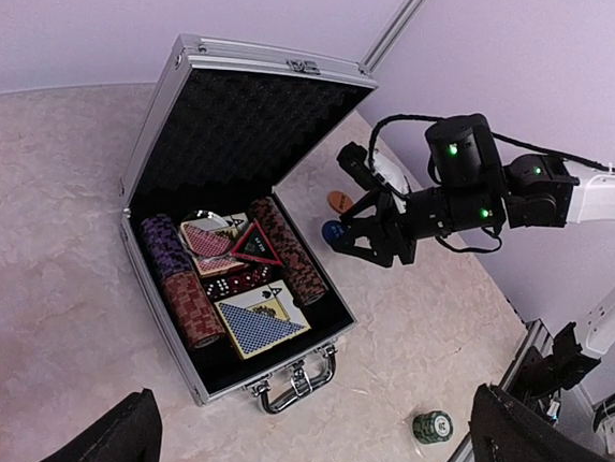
The distance between the lens and point 18,360 is 24.9 cm.
Seen from the camera, point 120,141 lies further off than point 39,257 by about 14.4 cm.
Comparing point 342,283 and point 558,95, the more distant object is point 558,95.
The range from the camera to point 333,11 is 67.8 cm.
Point 39,257 and point 78,205 are 8.0 cm apart.
